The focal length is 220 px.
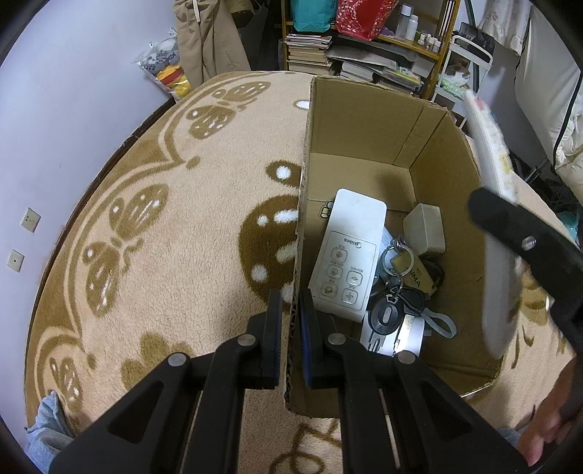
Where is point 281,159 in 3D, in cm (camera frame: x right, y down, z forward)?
(-0.9, -9.5, 26.3)

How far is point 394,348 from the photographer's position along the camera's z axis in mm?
154

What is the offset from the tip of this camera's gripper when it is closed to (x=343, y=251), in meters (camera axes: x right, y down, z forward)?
(0.043, -0.025, 0.042)

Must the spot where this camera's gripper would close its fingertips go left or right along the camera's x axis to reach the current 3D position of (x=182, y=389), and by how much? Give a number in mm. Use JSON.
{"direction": "left", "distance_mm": 33}

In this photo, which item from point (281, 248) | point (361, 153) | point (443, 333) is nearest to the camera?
point (443, 333)

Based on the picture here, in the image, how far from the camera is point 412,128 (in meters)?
0.191

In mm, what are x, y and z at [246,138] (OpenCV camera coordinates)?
(-57, -138, 286)

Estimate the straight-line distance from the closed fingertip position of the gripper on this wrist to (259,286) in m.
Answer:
0.078

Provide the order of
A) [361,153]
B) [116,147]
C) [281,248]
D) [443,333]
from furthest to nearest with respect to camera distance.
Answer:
[116,147], [361,153], [281,248], [443,333]

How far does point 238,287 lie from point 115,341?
16.6cm

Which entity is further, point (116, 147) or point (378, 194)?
point (116, 147)

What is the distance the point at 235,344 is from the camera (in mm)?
75

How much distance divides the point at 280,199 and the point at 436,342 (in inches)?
8.44

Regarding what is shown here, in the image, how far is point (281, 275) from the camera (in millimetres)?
207

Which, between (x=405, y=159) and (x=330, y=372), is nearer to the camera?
(x=330, y=372)

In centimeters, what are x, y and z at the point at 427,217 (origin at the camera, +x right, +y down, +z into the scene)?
(13.1, -1.9, 18.3)

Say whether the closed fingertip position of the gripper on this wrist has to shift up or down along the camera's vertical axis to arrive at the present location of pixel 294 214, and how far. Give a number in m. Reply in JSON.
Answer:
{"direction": "up", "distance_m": 0.058}

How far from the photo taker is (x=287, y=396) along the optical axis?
3.31 inches

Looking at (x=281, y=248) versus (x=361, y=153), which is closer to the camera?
(x=281, y=248)

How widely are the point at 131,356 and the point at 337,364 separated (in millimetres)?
227

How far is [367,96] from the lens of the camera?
0.170 metres

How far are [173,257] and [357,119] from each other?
24.0 centimetres

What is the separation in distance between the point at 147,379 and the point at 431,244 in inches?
8.56

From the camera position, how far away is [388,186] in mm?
242

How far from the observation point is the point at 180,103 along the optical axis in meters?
0.366

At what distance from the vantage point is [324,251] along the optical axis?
0.173 metres

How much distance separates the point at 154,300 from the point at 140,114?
1.103 metres
